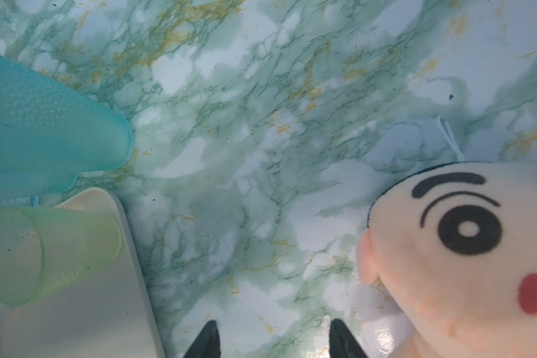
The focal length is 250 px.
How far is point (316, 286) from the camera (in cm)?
21.1
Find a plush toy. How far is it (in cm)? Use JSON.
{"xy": [484, 246], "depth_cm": 10.5}
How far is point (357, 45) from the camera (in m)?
0.205
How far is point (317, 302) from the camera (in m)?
0.211
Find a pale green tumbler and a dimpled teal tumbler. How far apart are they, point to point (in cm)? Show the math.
Pale green tumbler: pixel (44, 246), depth ≈ 18.7 cm
Dimpled teal tumbler: pixel (7, 121), depth ≈ 16.0 cm
Offset across the image ≈ 8.1 cm
Depth offset = 18.7 − 16.0 = 2.7 cm
Total distance = √(offset across the image² + depth offset²) = √(8.1² + 2.7²) = 8.5 cm
